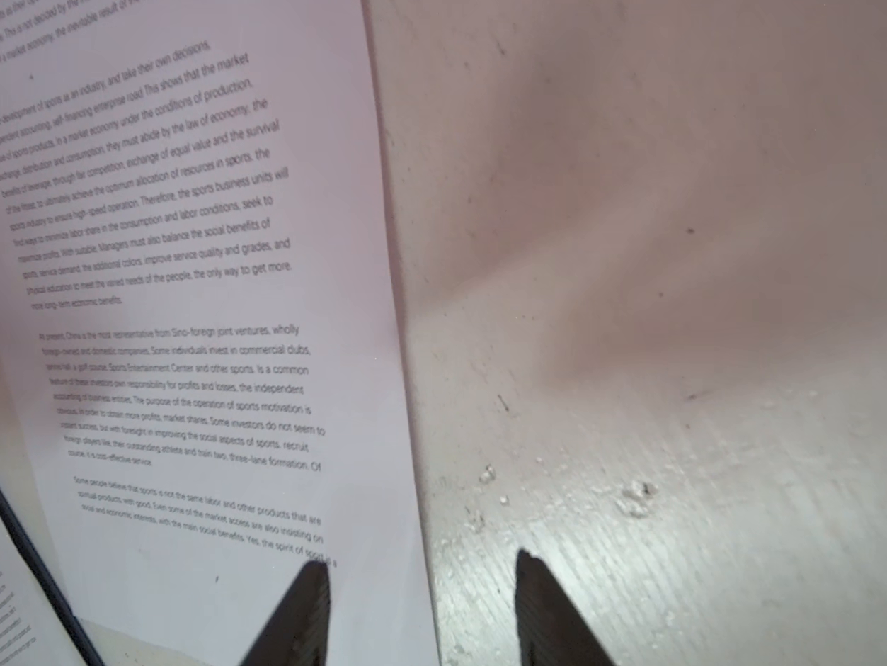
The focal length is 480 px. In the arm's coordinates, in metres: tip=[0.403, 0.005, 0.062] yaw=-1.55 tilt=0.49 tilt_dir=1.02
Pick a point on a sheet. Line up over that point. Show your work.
Sheet: pixel (141, 30)
Spot straight below the gripper: (480, 466)
Offset right in the image ~ -0.114 m
Offset up in the image ~ 0.121 m
Image right, in the arm's axes = (cos(yaw), sin(yaw)) = (cos(-1.55), sin(-1.55)) = (0.021, -1.000)
Image up, in the arm's axes = (-sin(yaw), cos(yaw)) = (1.000, 0.021)
Move = offset right * image right + offset up * image up = -0.114 * (0.021, -1.000) + 0.121 * (1.000, 0.021) = (0.119, 0.117) m
New position = tip + move = (0.403, 0.005) + (0.119, 0.117) = (0.522, 0.122) m
Length of the move = sqrt(0.119**2 + 0.117**2) = 0.167 m
Lined up before moving (within 0.02 m)? 0.167 >= 0.02, so no
